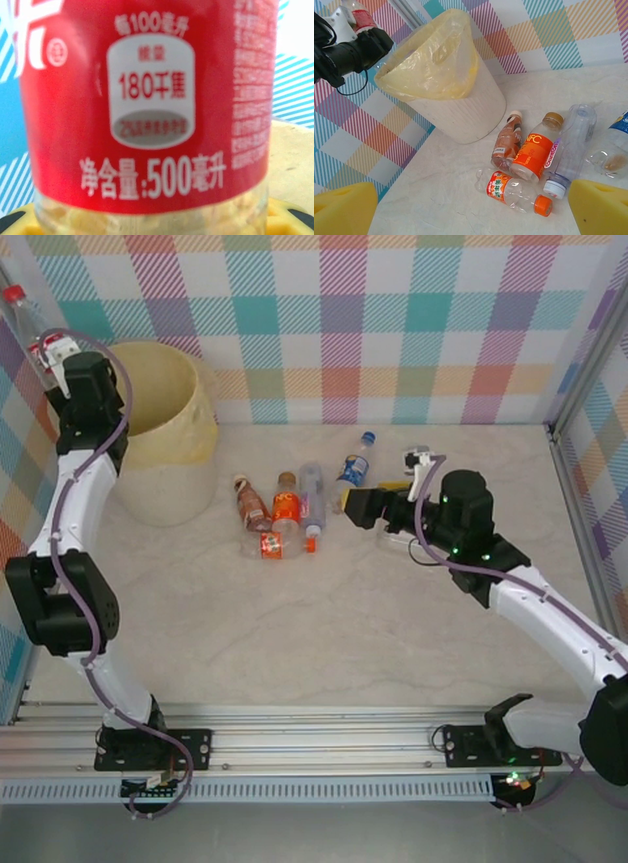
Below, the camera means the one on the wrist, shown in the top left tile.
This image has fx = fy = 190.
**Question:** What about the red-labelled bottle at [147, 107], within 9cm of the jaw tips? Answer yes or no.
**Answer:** Yes.

